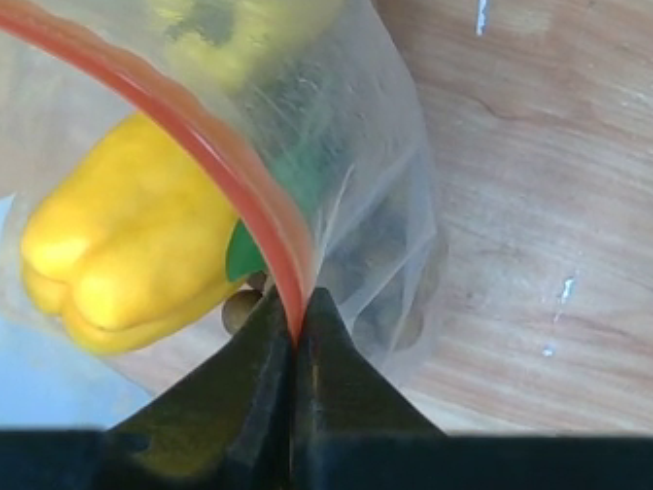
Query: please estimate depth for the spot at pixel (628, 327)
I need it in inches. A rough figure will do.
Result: The depth is 15 in.
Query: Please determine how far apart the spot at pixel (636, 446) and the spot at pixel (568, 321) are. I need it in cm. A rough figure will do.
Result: My estimate is 36 cm.
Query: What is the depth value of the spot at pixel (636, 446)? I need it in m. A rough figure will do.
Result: It's 0.03 m away.
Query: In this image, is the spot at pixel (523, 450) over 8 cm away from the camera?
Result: No
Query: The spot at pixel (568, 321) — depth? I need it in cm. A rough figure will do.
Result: Maybe 37 cm.
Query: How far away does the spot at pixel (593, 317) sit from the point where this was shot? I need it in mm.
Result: Around 372 mm.
